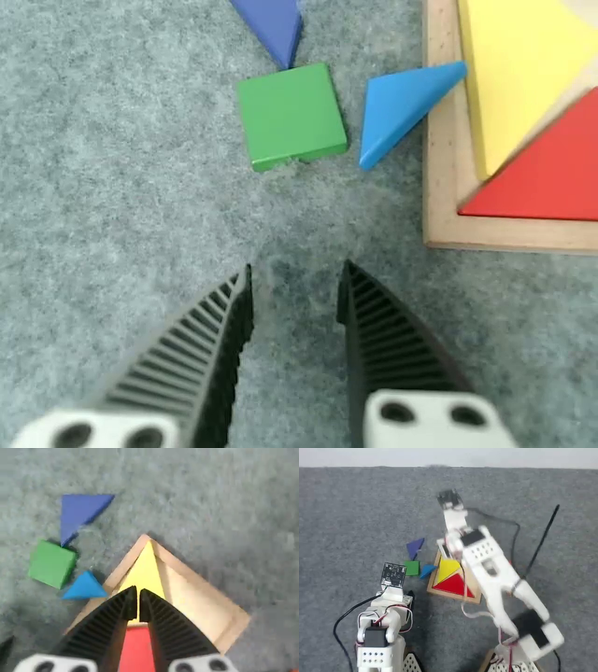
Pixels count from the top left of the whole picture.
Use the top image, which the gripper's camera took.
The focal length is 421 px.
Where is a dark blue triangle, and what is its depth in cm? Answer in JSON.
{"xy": [274, 22], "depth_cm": 16.4}
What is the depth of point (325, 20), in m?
0.171
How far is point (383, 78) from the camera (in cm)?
15.2
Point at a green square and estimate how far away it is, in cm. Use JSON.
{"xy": [291, 114], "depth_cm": 15.4}
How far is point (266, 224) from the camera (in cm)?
15.7
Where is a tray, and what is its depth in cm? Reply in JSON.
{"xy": [437, 140], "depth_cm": 14.8}
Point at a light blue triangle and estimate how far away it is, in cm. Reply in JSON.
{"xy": [401, 108], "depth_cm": 14.7}
